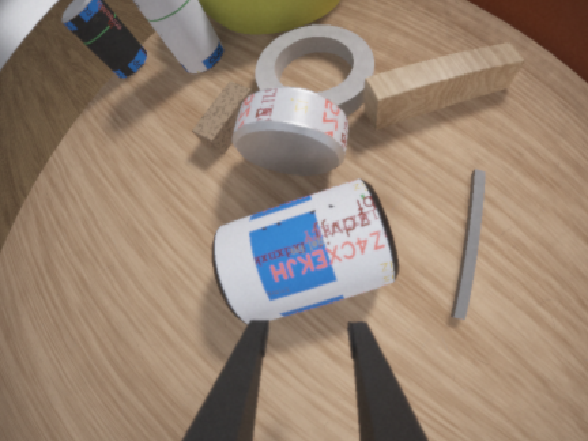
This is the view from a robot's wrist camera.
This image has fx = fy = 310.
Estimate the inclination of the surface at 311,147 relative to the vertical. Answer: 0°
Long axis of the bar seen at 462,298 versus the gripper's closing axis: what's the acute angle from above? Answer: 77°
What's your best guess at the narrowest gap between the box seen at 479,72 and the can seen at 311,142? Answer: 29 millimetres
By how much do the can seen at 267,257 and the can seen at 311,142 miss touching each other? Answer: 19 millimetres
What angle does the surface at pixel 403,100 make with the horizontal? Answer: 89°
